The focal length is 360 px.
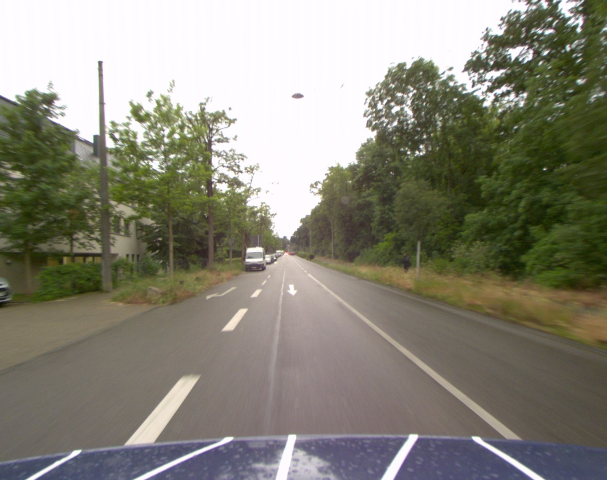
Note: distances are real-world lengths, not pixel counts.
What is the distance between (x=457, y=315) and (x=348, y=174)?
48328 millimetres

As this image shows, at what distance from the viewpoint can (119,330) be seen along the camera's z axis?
28.0 feet

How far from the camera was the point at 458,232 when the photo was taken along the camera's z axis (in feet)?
98.3

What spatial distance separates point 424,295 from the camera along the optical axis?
529 inches

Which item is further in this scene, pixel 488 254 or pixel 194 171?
pixel 488 254

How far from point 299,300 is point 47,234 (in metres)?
10.4

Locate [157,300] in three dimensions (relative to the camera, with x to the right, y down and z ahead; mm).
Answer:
(-5238, 2174, 12582)

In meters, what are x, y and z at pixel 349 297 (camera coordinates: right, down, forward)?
(1.76, 2.25, 13.81)

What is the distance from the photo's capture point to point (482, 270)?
2056 cm

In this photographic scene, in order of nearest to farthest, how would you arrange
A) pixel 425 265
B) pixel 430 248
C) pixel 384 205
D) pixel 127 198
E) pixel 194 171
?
pixel 127 198, pixel 194 171, pixel 425 265, pixel 430 248, pixel 384 205

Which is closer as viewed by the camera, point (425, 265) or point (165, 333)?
point (165, 333)

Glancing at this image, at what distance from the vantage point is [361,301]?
1280 centimetres

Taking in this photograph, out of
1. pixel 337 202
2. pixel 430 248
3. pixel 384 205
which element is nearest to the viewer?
pixel 430 248

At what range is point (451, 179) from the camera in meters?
33.8

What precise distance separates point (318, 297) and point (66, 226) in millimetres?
10690

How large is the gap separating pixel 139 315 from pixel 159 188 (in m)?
7.55

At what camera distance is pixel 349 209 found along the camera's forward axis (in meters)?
58.5

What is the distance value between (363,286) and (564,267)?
9.22 m

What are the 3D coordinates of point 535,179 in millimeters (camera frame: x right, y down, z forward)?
(12908, -3359, 20566)

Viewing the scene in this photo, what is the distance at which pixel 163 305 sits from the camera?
12.6 m

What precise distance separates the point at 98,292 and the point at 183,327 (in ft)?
34.5

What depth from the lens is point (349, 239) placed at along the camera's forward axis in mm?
59968

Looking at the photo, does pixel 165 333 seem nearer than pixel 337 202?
Yes
